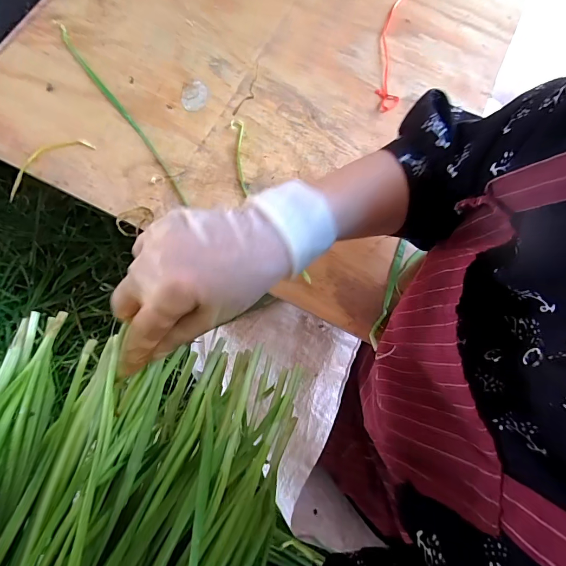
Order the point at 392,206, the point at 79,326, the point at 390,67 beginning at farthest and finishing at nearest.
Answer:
the point at 79,326, the point at 390,67, the point at 392,206

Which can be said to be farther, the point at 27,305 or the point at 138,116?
the point at 27,305

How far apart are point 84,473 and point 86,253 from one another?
2.500ft

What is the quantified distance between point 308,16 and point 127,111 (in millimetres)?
294

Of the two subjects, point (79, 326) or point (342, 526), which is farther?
point (79, 326)

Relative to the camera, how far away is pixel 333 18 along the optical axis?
0.49m

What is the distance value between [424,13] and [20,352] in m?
0.66

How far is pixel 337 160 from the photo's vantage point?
43.6 centimetres

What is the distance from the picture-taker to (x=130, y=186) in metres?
0.42

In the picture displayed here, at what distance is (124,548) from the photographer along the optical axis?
0.17 m

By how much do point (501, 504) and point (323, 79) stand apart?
486mm

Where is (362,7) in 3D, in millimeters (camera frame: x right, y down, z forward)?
(117, -405, 492)

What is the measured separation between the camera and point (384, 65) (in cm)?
47.3

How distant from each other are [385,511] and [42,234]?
90.0 cm

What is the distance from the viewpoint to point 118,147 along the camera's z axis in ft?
1.40

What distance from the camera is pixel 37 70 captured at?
445 mm

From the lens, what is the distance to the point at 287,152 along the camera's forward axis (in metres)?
0.43

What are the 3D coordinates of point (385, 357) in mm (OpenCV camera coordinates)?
(92, 65, 308)

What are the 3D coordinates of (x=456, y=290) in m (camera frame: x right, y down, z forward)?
(0.103, 0.004, 0.203)

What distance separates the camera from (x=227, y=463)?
0.19 metres

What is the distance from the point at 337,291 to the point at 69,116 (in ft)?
1.29

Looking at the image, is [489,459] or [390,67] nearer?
[489,459]

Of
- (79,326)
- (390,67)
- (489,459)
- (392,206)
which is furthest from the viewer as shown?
(79,326)
